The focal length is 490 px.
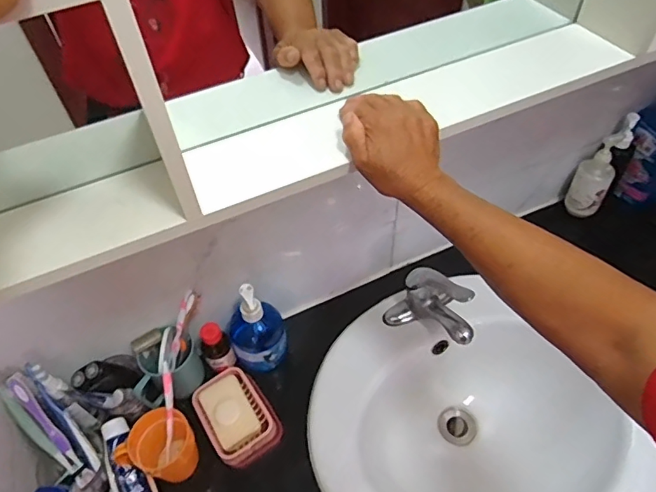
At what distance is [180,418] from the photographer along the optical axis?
0.653 metres

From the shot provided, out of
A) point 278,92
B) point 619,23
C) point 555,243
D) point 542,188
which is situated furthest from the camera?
point 542,188

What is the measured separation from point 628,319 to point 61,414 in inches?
25.71

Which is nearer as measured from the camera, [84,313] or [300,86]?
[300,86]

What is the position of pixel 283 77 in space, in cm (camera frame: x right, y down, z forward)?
(-5.5, -20.5, 59.9)

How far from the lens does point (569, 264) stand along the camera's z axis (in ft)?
1.327

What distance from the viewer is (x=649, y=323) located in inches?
14.49

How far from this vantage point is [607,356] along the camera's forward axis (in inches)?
14.96

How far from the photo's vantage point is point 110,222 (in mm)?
462

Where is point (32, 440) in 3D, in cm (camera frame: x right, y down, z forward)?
(-38.0, 25.0, 62.3)

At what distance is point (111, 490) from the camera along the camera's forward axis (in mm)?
635

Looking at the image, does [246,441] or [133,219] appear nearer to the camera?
[133,219]

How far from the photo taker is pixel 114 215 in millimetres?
466

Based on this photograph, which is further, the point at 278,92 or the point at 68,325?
the point at 68,325

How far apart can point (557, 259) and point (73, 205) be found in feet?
1.467

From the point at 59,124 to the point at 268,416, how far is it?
1.709 feet

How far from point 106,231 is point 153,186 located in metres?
0.061

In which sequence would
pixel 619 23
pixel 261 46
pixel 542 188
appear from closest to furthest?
pixel 619 23
pixel 542 188
pixel 261 46

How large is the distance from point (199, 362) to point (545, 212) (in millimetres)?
711

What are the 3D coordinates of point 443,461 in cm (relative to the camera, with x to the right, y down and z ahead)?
(17.7, 33.2, 76.7)

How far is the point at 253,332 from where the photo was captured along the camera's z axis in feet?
2.420

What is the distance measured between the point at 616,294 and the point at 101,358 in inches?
24.71

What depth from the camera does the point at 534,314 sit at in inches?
16.42
